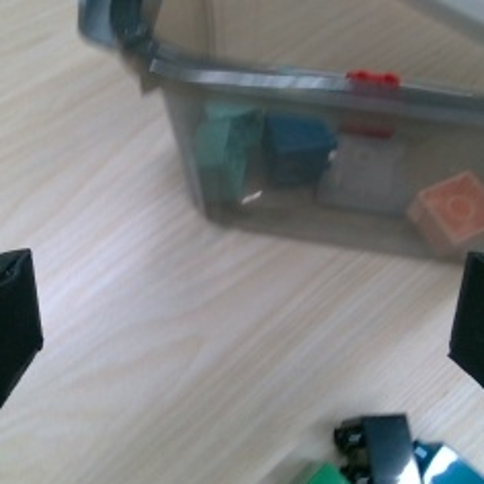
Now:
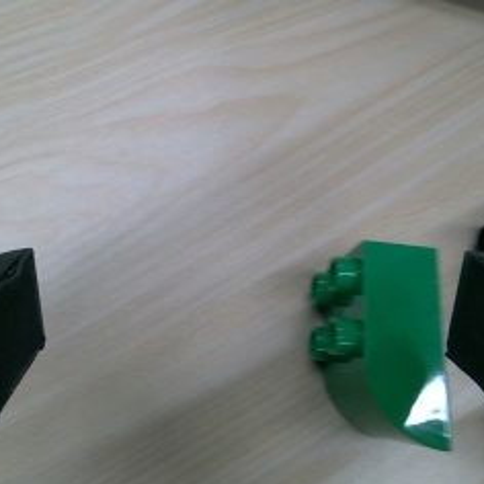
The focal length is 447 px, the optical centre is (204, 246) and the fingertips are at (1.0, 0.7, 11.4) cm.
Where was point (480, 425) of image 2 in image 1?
out of view
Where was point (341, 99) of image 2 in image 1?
[233, 331]
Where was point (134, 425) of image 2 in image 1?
out of view
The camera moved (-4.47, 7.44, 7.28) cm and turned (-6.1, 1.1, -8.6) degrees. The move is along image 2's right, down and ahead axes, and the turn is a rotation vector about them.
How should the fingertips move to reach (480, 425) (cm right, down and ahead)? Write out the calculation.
In image 1: out of view, so can't triangulate
Depth by eye ≈ 13.0 cm
Right of the camera = (x − centre x) × depth / focal length = (480 − 204) × 13.0 / 447 = 8.0 cm
Down from the camera = (y − centre y) × depth / focal length = (425 − 246) × 13.0 / 447 = 5.2 cm
From the fingertips = (right, down, depth) − fingertips = (8.0, 5.2, 13.0) − (1.0, 0.7, 11.4) = (7.0, 4.5, 1.6) cm
If I closed now, would that point be between the fingertips? no
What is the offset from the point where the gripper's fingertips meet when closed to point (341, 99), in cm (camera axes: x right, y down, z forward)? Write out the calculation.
In image 1: (233, 331)
Lens distortion: small
Without the rotation = (233, 331) rotated by (6.1, -1.1, 8.6) degrees = (215, 285)
Parallax in y = 285 − 99 = 186 px
Pixels from centre = 285 − 246 = 39 px
Depth = (focal length × move down − pixels from centre × move ahead) / parallax = (447 × 7.44 − 39 × 7.28) / 186 = (3325.68 − 283.92) / 186 = 3041.76 / 186 = 16.4 cm
Right of the camera = (x − centre x) × depth / focal length = (341 − 204) × 16.4 / 447 = 5.0 cm
Down from the camera = (y − centre y) × depth / focal length = (99 − 246) × 16.4 / 447 = -5.4 cm
From the fingertips = (right, down, depth) − fingertips = (5.0, -5.4, 16.4) − (1.0, 0.7, 11.4) = (4.0, -6.1, 5.0) cm
If I closed now, would that point be between the fingertips? no
